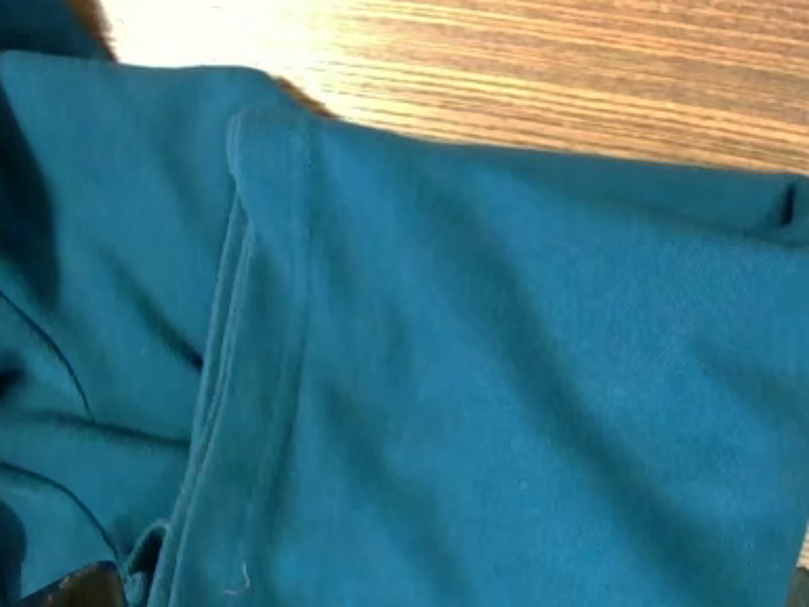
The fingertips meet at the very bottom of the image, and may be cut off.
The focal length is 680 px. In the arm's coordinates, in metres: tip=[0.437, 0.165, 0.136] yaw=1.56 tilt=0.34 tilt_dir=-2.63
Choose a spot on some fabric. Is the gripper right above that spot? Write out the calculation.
Fabric: pixel (362, 374)
Spot straight below the gripper: (537, 415)
Error right in the picture ≈ -0.056 m
Error up in the picture ≈ 0.010 m
Picture right, in the arm's axes = (cos(yaw), sin(yaw)) = (cos(1.56), sin(1.56)) = (0.011, 1.000)
Picture up, in the arm's axes = (-sin(yaw), cos(yaw)) = (-1.000, 0.011)
Move = error right · picture right + error up · picture up = -0.056 · (0.011, 1.000) + 0.010 · (-1.000, 0.011) = (-0.011, -0.056) m
New position = tip + move = (0.437, 0.165) + (-0.011, -0.056) = (0.426, 0.109) m
Length of the move = √((-0.011)² + (-0.056)²) = 0.057 m
Lined up (within 0.02 m)? 0.057 ≥ 0.02, so no
